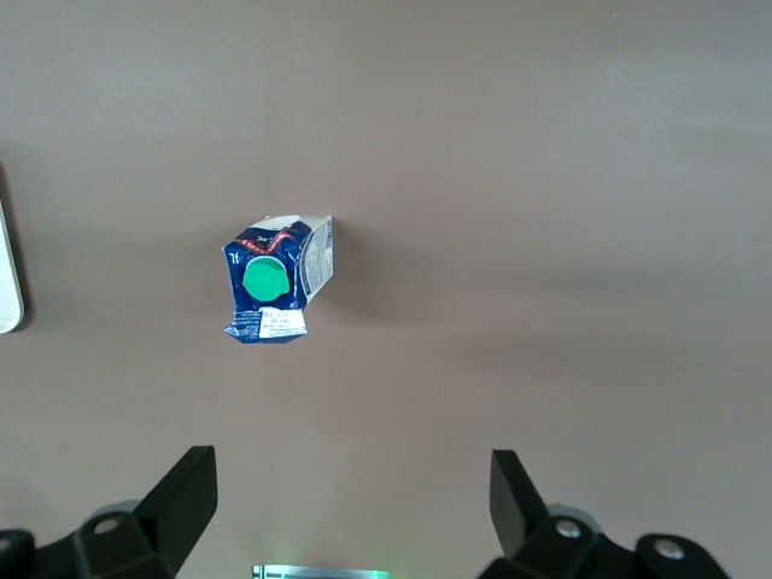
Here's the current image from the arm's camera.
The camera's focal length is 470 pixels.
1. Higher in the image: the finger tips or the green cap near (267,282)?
The green cap near (267,282).
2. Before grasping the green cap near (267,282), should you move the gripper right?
No.
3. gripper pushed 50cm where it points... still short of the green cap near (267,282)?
No.
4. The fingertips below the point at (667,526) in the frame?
No.
